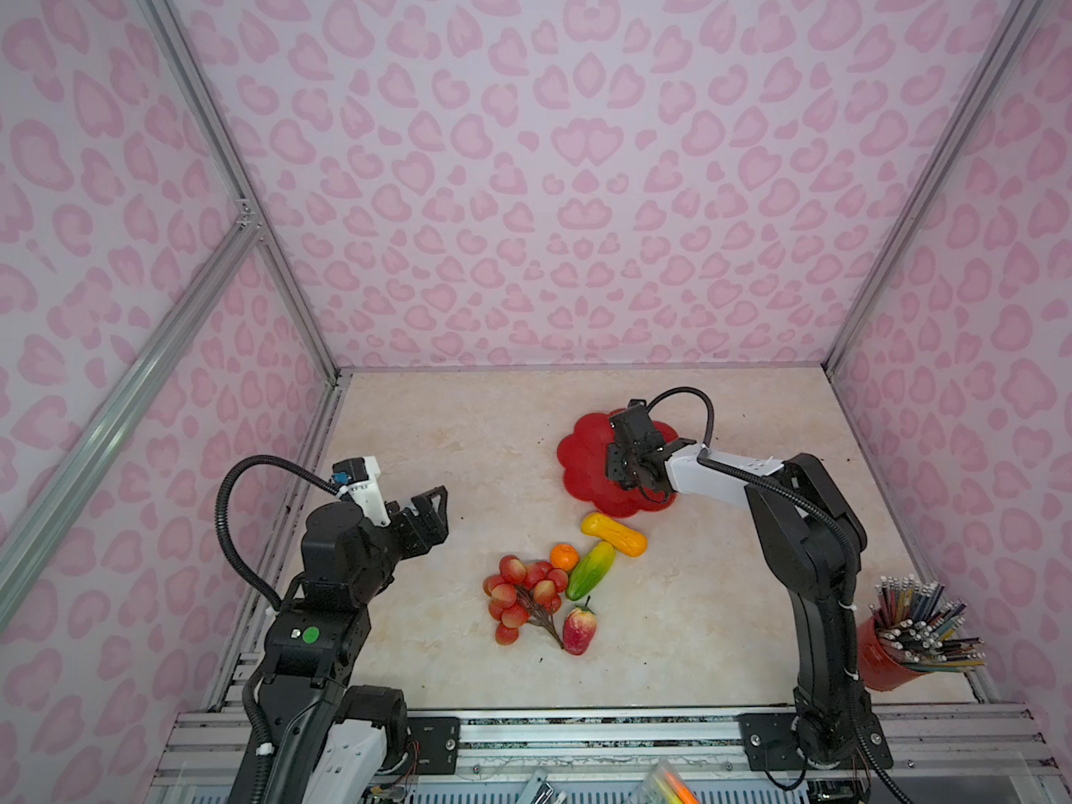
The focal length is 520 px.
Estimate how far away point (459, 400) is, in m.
1.187
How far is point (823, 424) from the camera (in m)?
1.132
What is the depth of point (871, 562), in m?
0.926
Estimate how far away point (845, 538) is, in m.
0.564
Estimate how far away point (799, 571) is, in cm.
55.3
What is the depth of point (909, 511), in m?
1.029
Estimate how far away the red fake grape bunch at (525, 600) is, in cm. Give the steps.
Actual span ≈ 11.5 cm
Edges: (490, 600), (560, 600)
Span in pixels = 560 − 490 = 70 px
Distance = focal length × actual span ÷ span in pixels = 520 × 11.5 ÷ 70 = 85.4 cm
